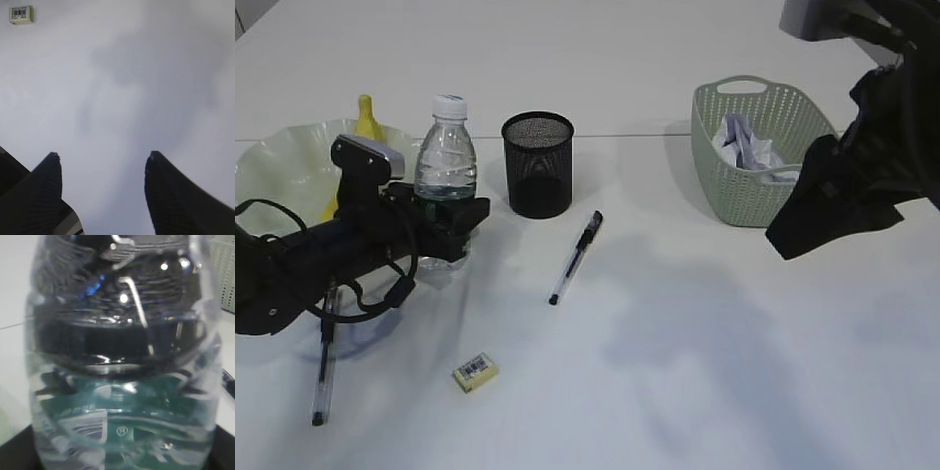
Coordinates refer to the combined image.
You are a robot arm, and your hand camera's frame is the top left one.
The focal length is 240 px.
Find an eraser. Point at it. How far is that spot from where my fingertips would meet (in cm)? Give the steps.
Where the fingertips would meet: pixel (101, 158), depth ≈ 12.1 cm
Eraser: pixel (21, 13), depth ≈ 34.9 cm
Forward = object depth - fingertip depth = 34.9 - 12.1 = 22.8 cm
Right of the fingertips ≈ -11.9 cm
Down from the fingertips ≈ -16.2 cm
Total distance = sqrt(forward^2 + right^2 + down^2) = sqrt(22.8^2 + (-11.9)^2 + (-16.2)^2) = 30.4 cm
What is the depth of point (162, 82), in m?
0.319
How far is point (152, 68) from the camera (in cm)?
32.2
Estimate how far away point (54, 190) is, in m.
0.105
